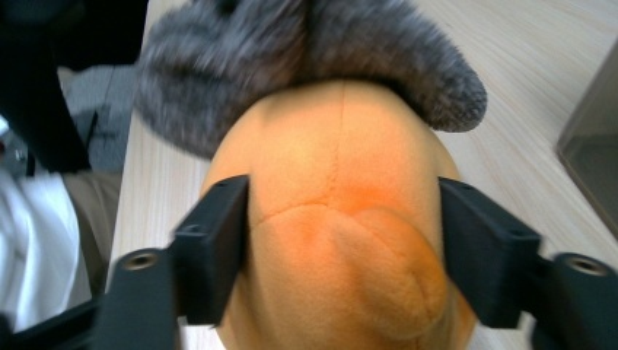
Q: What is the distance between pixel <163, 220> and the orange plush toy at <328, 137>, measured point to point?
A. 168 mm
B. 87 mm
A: A. 168 mm
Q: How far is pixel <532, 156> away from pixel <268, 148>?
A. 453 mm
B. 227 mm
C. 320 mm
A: B. 227 mm
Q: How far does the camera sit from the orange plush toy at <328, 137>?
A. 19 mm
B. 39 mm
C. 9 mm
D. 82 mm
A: D. 82 mm
